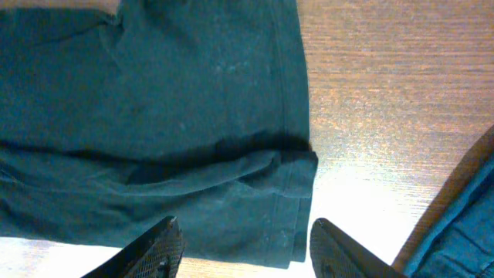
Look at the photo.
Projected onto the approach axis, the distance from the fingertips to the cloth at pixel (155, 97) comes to 169 millimetres.
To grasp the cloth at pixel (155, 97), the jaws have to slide left.
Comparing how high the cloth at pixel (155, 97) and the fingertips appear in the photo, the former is higher.
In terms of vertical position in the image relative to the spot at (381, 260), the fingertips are further up.
